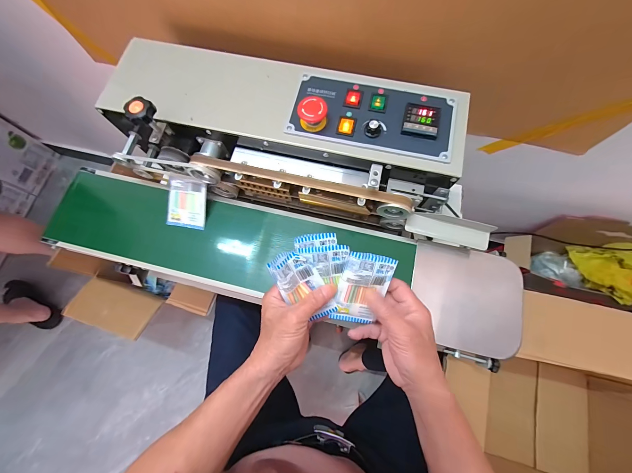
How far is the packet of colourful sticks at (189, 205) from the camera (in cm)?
45.4
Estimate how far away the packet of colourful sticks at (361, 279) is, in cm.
35.1
